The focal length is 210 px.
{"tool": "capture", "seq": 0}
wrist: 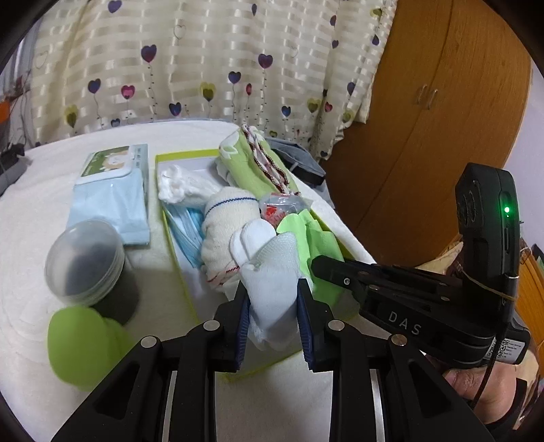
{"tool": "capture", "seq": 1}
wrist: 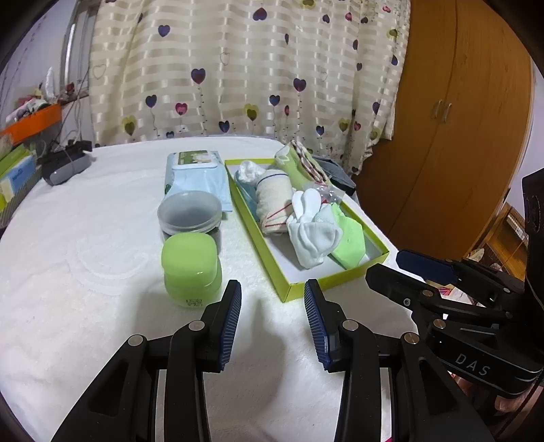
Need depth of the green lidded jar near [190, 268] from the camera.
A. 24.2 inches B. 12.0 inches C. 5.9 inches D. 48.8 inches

C.

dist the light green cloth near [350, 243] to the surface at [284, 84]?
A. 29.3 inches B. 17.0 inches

A.

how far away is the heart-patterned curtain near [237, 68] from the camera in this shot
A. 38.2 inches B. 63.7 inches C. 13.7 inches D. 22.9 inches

D.

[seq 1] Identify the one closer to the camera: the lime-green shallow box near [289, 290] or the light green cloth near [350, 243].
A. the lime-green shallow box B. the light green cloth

A.

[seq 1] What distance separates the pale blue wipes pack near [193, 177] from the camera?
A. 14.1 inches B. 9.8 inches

B.

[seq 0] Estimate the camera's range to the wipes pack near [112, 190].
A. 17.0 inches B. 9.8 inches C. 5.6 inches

C.

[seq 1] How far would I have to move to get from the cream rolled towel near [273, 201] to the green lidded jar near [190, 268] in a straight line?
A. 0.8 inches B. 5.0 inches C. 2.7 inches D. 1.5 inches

B.

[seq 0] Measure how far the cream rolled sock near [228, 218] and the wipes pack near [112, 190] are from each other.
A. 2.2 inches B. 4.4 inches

B.

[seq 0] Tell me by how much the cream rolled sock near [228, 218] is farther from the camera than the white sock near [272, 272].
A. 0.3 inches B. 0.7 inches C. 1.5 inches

C.

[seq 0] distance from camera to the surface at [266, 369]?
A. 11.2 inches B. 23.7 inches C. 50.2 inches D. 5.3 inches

D.

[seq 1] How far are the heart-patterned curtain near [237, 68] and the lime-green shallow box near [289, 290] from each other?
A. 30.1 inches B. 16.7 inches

A.

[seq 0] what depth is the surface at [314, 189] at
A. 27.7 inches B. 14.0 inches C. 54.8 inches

A.

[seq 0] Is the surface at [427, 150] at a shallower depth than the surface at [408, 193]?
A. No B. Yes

B.

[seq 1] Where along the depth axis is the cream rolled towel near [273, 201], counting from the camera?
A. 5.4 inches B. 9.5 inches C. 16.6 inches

B.

